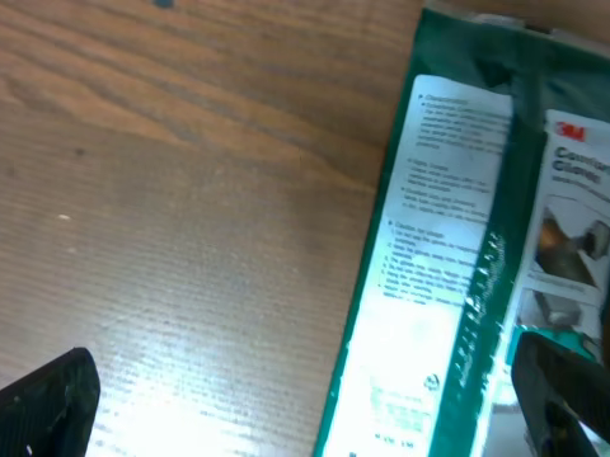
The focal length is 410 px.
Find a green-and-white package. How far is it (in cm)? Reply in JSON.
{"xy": [522, 151], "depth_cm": 20.5}
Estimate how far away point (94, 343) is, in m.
0.21
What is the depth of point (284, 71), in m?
0.22
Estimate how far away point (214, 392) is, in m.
0.21
